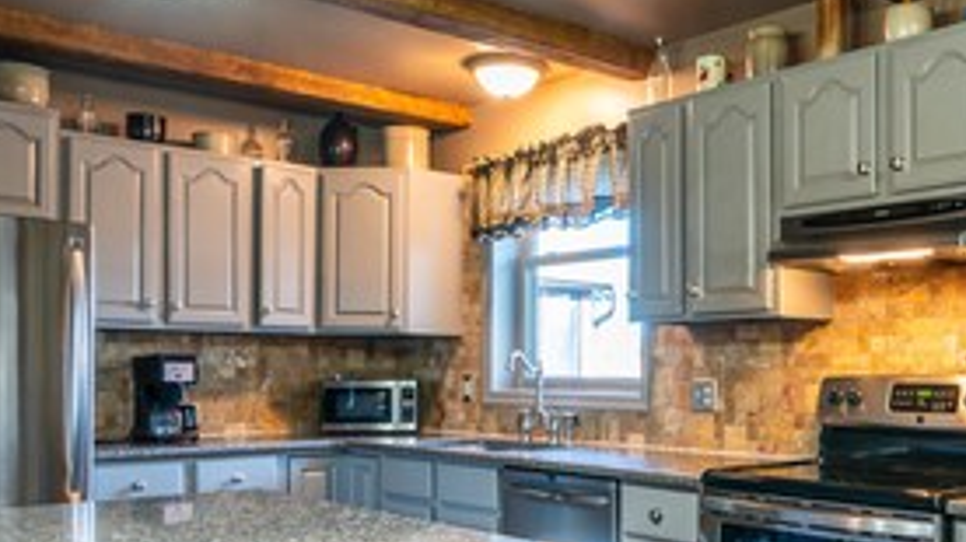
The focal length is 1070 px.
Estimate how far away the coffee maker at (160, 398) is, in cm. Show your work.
Opposite edges: (164, 353), (164, 444)
Actual size ≈ 37.6 cm
Size in the image = 444 − 353 = 91 px
Distance = focal length × actual size ÷ size in the image = 1070 × 37.6 ÷ 91 = 442.1 cm
